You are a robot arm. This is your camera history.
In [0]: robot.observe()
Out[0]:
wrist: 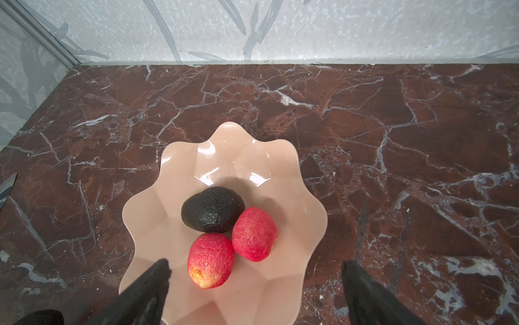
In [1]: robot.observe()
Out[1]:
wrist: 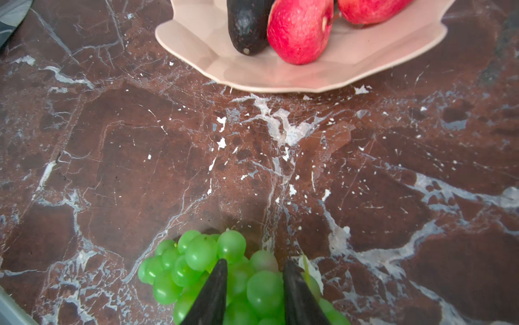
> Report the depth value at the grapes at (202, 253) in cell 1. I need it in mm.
107
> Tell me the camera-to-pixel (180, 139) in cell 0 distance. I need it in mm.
369
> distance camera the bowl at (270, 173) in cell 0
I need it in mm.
274
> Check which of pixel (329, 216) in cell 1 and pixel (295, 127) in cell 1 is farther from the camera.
pixel (295, 127) in cell 1
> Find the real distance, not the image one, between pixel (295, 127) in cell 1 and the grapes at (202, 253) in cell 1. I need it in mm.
129
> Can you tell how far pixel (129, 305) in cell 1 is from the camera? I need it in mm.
164
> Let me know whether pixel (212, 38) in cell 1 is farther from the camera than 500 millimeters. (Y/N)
N
